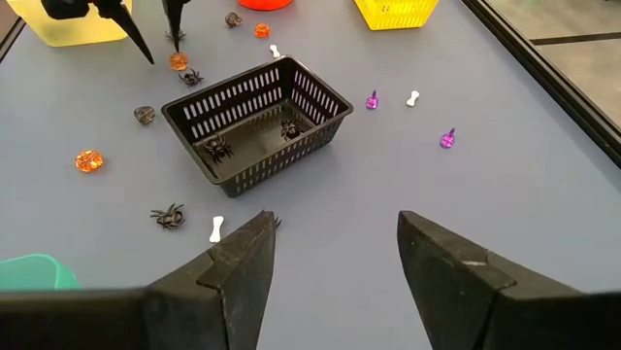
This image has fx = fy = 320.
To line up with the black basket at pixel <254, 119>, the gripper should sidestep left.
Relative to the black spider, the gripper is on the right.
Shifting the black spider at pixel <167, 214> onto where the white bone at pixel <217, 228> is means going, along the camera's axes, 4.9 cm right, 1.2 cm down and 0.7 cm back.
